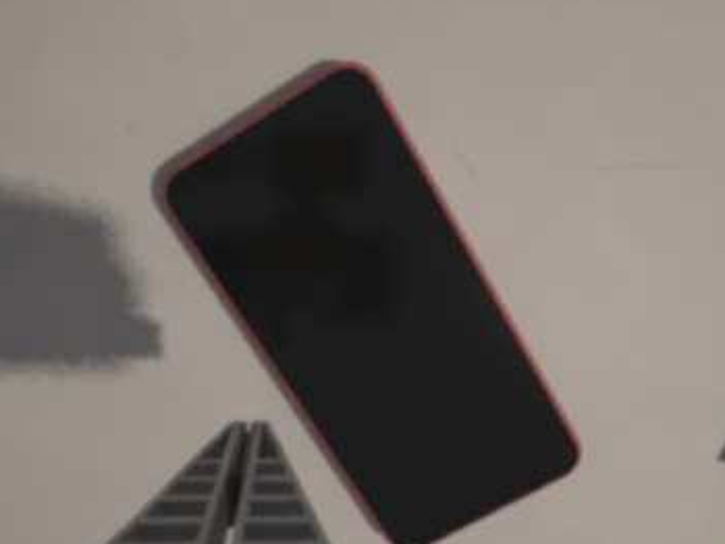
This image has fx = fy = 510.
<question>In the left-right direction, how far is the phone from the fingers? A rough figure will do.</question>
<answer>4 cm to the right</answer>
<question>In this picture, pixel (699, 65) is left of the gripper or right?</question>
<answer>right</answer>
